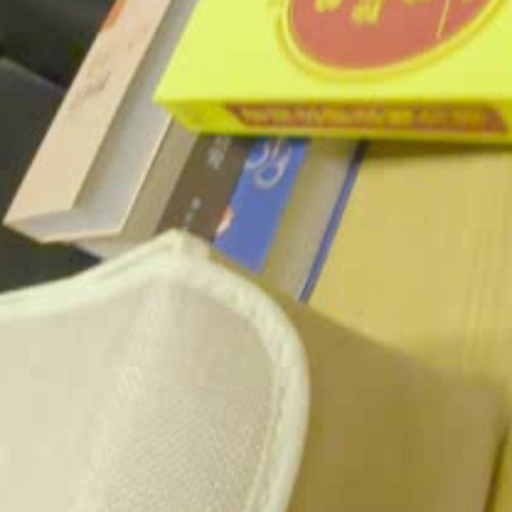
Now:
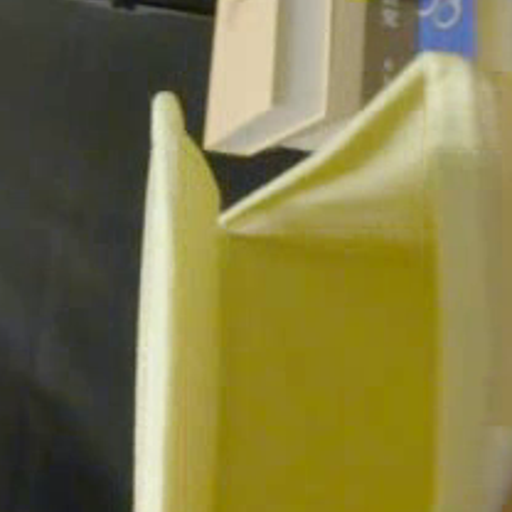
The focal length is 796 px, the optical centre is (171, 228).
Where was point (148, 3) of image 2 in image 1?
[14, 59]
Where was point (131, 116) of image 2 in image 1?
out of view
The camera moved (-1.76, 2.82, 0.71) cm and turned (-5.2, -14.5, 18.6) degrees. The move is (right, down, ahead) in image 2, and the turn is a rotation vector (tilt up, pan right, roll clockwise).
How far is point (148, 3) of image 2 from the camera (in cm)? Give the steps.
In image 1: (14, 59)
Lens distortion: too large to triangulate
Depth: about 103.2 cm
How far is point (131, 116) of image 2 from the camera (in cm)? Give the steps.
In image 1: out of view, so can't triangulate
Depth: about 100.1 cm
